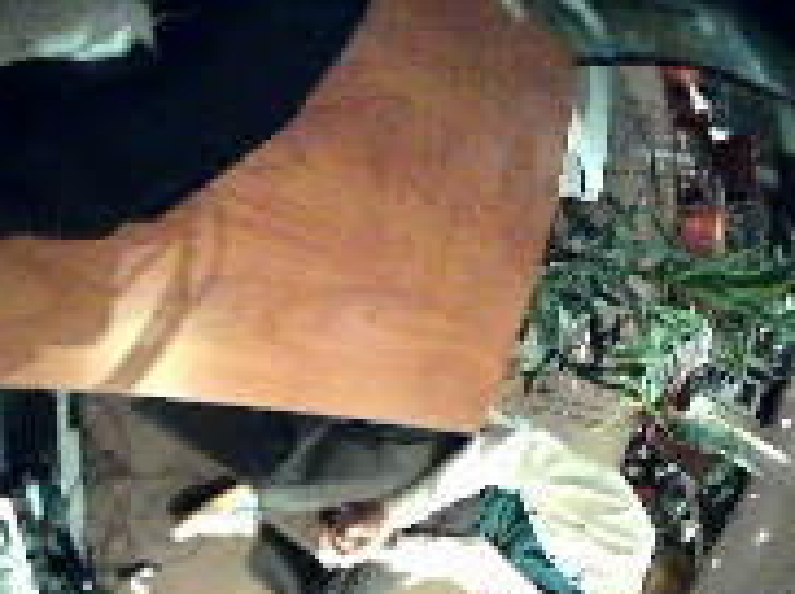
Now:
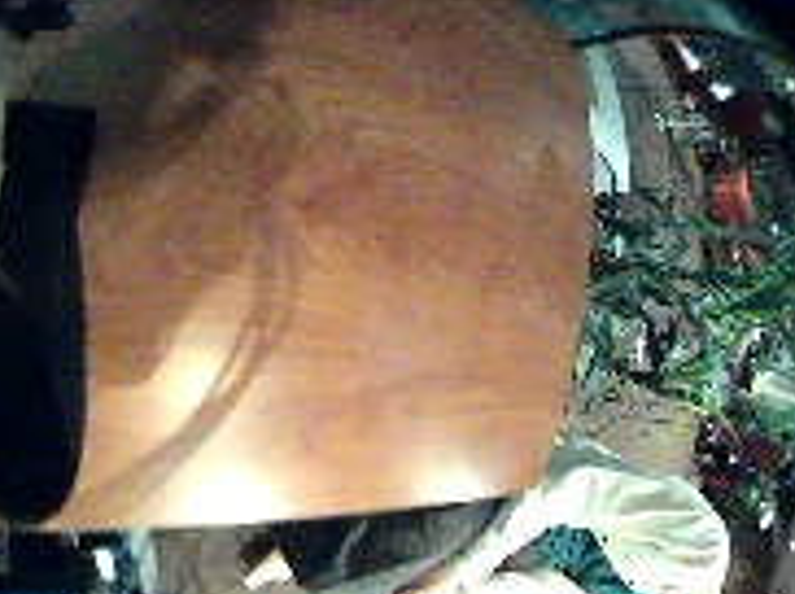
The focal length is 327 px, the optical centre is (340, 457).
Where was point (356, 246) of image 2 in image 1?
[343, 157]
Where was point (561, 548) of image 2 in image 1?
[491, 515]
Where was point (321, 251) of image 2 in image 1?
[310, 153]
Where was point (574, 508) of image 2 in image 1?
[508, 471]
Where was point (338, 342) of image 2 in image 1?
[314, 235]
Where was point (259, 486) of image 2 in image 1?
[218, 360]
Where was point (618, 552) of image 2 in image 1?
[545, 526]
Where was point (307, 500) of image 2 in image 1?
[263, 384]
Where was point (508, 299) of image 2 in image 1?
[471, 240]
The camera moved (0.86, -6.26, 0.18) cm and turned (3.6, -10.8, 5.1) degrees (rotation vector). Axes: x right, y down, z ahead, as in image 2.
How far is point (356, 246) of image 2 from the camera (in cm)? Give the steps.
Match in image 1: (343, 157)
Lens distortion: too large to triangulate
Depth by eye ≈ 18.2 cm
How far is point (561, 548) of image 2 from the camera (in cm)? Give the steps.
Match in image 1: (491, 515)
Lens distortion: too large to triangulate
Depth by eye ≈ 62.2 cm
